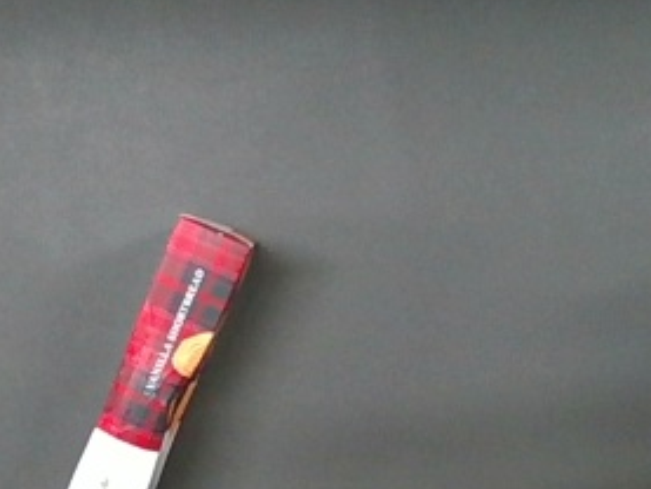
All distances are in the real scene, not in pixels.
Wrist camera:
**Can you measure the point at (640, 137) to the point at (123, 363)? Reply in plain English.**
I'd say 12.7 inches.

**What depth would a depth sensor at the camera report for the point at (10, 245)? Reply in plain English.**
About 20.9 inches.

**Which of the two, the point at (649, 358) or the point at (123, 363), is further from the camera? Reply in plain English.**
Looks like the point at (649, 358).

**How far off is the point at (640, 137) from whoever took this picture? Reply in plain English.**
Looks like 22.0 inches.

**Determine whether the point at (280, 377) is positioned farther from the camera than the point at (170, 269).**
yep

